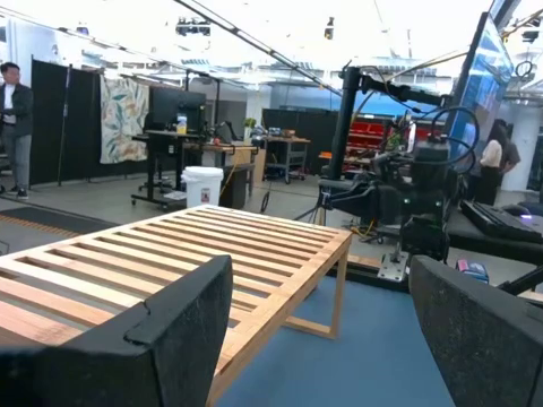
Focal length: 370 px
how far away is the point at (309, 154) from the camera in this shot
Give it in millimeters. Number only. 5502
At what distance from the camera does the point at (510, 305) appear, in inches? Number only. 2.8
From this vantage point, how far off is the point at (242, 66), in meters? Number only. 5.198
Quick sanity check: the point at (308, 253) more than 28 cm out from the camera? yes
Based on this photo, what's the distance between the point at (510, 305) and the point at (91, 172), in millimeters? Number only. 5857
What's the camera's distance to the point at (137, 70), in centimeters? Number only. 541.9
